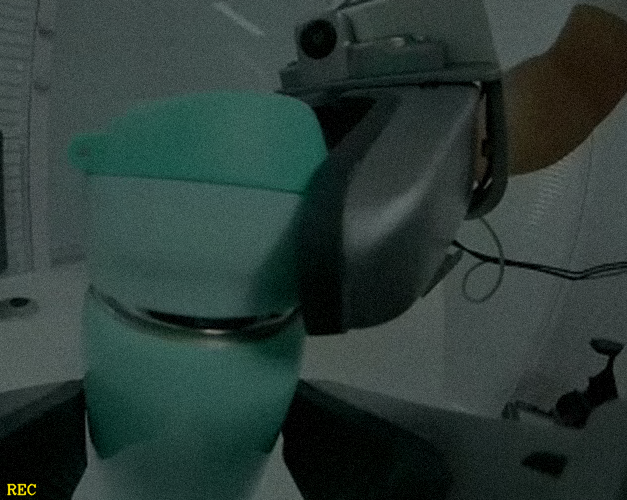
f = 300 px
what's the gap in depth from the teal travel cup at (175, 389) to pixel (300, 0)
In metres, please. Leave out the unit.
0.972

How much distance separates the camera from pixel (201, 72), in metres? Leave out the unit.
0.644

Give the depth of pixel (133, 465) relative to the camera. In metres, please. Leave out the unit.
0.060

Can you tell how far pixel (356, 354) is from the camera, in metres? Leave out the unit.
0.419

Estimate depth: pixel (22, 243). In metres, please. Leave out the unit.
0.338

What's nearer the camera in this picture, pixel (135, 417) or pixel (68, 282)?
pixel (135, 417)

